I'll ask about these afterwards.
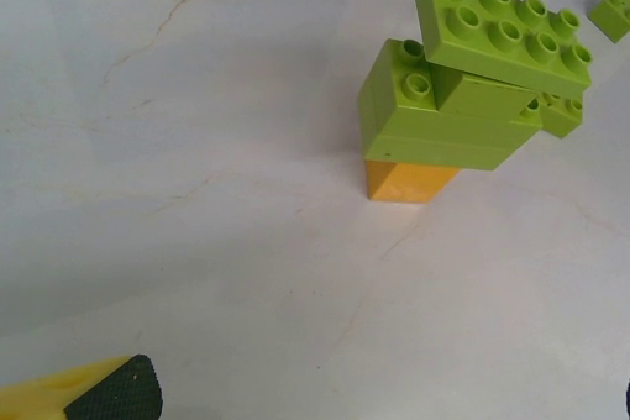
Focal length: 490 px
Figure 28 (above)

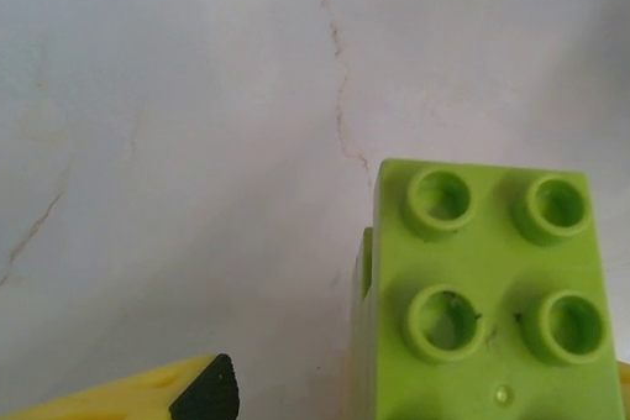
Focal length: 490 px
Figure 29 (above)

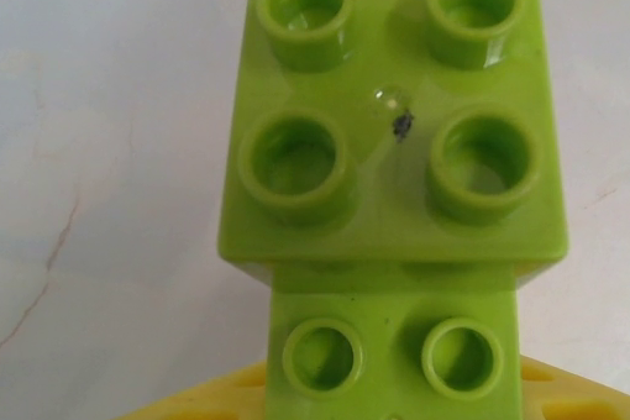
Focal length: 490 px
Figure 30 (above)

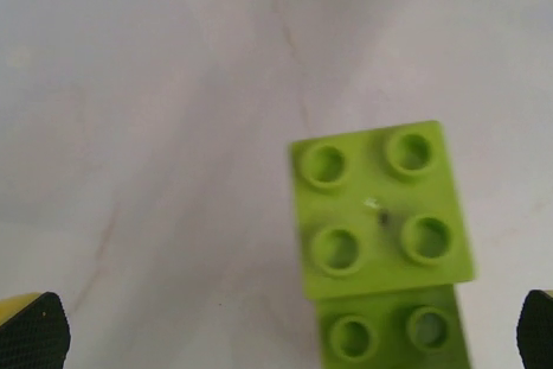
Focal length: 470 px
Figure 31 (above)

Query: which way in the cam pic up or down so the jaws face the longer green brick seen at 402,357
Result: down
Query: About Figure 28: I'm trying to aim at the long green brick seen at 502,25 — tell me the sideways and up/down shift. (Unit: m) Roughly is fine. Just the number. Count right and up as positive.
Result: [+0.04, +0.05]
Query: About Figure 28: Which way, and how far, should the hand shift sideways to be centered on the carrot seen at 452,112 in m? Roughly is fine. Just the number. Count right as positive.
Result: +0.02
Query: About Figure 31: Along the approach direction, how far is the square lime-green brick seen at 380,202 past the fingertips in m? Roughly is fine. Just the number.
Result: 0.01
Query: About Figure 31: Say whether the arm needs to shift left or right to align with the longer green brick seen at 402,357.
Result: right
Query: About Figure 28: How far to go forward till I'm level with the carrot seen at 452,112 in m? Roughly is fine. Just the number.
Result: 0.10
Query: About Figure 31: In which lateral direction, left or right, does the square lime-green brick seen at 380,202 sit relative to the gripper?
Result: right
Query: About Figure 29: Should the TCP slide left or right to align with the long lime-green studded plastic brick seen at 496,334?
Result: right
